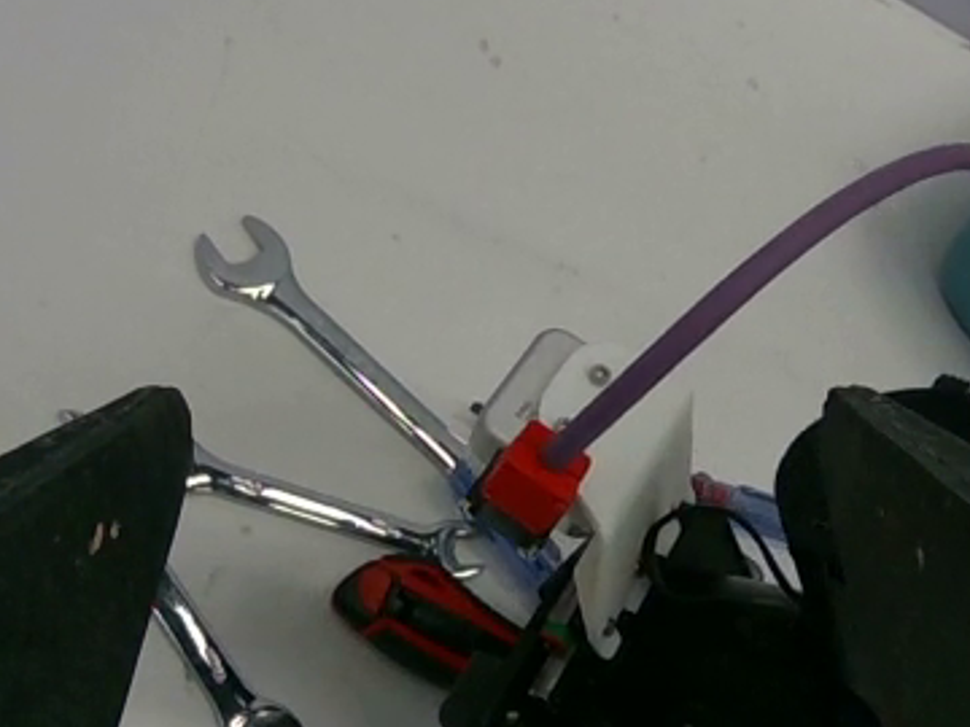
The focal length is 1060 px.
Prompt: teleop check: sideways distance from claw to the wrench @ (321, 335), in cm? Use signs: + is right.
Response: -8.9

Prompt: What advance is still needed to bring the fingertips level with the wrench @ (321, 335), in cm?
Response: 18.9

